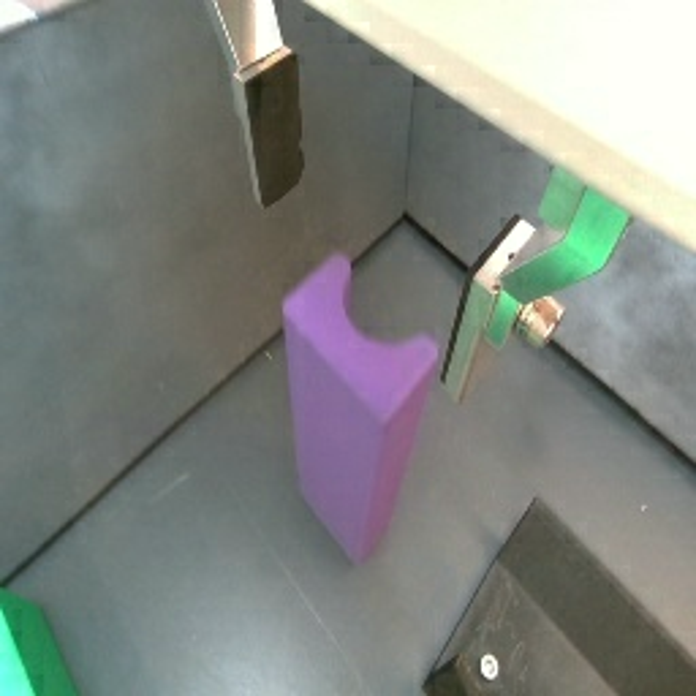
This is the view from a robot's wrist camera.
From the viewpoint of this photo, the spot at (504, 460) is 0.314 m away.
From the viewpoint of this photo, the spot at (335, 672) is 0.249 m away.
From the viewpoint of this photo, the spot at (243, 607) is 0.264 m away.
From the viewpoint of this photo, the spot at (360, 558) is 0.269 m away.
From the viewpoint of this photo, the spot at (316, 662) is 0.252 m away.
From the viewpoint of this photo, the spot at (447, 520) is 0.293 m away.
